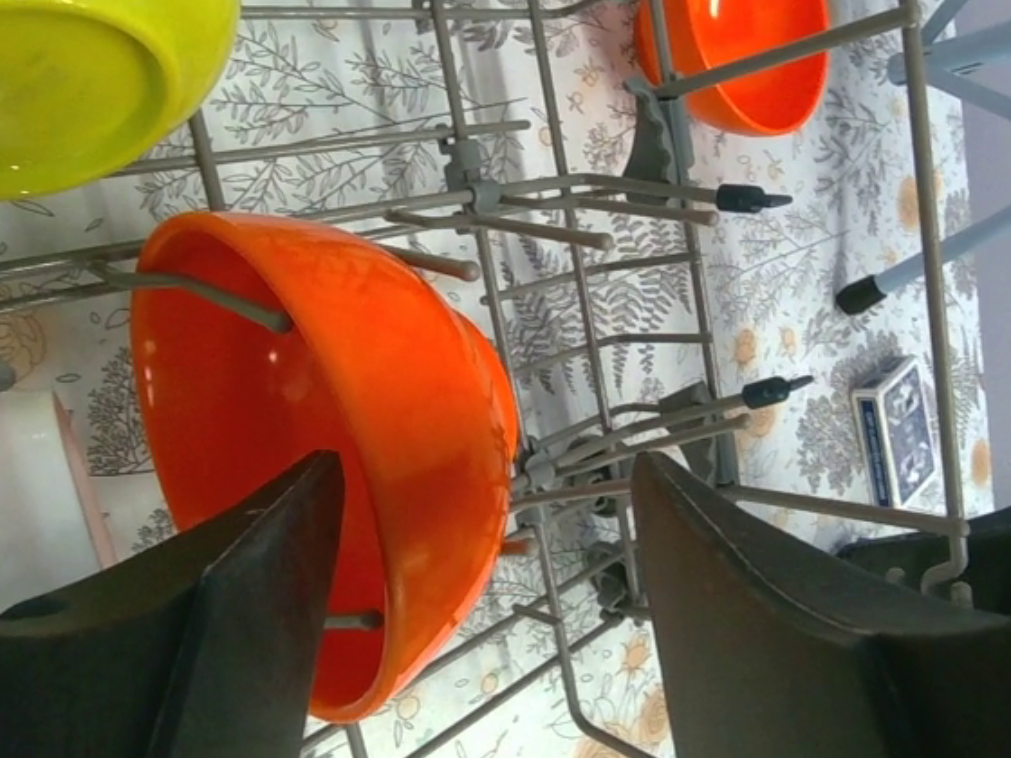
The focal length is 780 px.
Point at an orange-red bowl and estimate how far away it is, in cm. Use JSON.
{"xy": [378, 383], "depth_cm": 12.9}
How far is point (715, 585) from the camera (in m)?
0.09
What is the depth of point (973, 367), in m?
0.64
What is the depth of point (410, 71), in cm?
29.4
